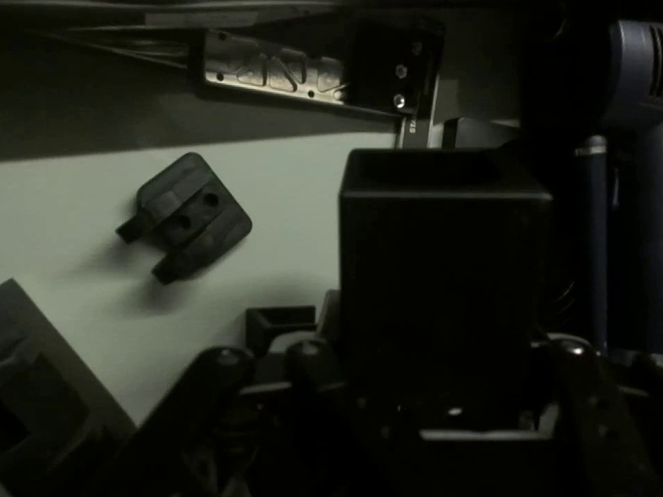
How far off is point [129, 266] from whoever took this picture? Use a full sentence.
Point [129, 266] is at a depth of 19.9 centimetres.

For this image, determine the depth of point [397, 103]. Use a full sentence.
The photo places point [397, 103] at a depth of 22.1 centimetres.

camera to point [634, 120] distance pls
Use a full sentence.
From where the picture was taken, point [634, 120] is about 22.1 centimetres away.

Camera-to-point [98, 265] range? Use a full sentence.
Point [98, 265] lies at roughly 19.5 centimetres from the camera.

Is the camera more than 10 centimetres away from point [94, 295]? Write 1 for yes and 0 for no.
1

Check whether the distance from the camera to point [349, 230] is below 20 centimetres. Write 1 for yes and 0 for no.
1

